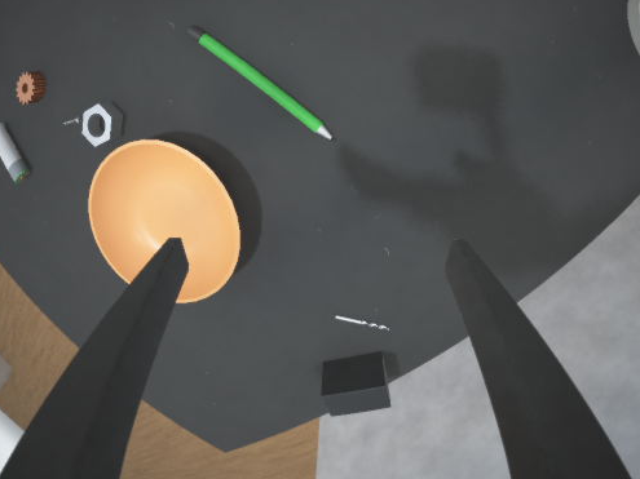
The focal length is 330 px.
### What is the distance between the camera and the nut at x=93, y=123? A rough figure will do.
About 227 millimeters

### Find the real distance, not the image one, between point x=188, y=434 and the nut at x=93, y=123. A rough figure will do.
About 2001 millimeters

### What is the direct line distance between the bowl at x=162, y=207 and the gear at x=30, y=87? A rough figure will do.
About 186 millimeters

